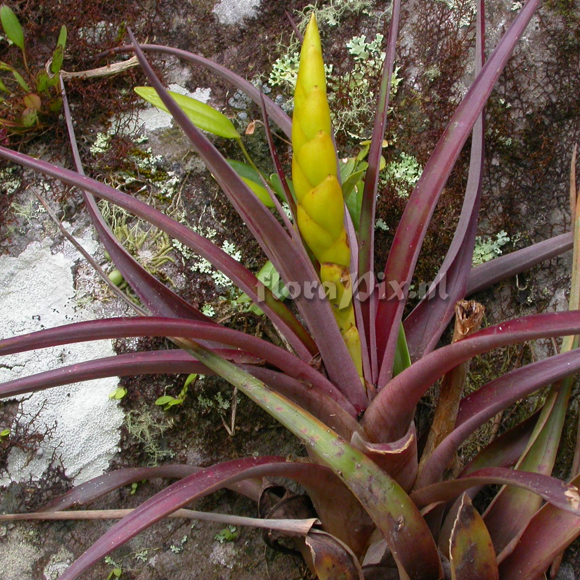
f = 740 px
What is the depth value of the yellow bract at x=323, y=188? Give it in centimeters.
39.8cm, roughly.

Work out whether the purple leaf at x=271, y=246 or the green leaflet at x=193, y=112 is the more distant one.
The green leaflet.

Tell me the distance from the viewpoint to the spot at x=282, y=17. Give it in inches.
The spot at x=282, y=17 sits about 23.6in away.

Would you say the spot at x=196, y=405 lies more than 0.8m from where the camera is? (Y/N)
N.

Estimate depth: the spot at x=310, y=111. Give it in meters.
The camera is 0.386m from the spot at x=310, y=111.

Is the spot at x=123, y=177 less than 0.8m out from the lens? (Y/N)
Y.

